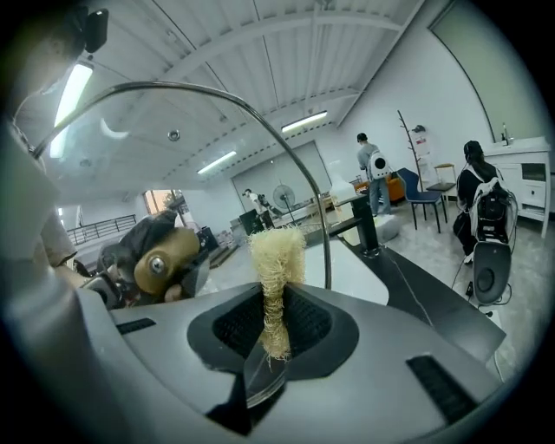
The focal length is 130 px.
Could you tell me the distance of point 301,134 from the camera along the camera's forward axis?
13.308 feet

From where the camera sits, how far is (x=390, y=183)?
2166 mm

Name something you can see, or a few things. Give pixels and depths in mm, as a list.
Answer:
- knob (159,261): 80 mm
- pale fibre scrubber (275,260): 99 mm

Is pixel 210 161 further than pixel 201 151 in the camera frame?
Yes

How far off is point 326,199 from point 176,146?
178.35 inches

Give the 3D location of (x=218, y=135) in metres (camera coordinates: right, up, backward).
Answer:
(-1.336, 1.923, -2.602)

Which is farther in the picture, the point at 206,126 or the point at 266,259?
the point at 206,126

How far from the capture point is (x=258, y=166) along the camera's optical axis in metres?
4.372

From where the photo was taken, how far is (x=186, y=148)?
2456 millimetres

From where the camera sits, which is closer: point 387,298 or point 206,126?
point 387,298

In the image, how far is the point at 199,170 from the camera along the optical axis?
10.889ft

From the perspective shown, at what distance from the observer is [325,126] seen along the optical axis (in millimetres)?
3877

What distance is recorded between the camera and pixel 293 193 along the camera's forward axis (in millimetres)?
4504

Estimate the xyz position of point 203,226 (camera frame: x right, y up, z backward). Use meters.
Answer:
(-3.064, -0.347, -5.064)

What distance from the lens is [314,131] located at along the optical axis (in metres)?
3.975

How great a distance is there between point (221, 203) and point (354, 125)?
5.183m

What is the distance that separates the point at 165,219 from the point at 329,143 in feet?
16.649

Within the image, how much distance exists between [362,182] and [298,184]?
7.247 feet
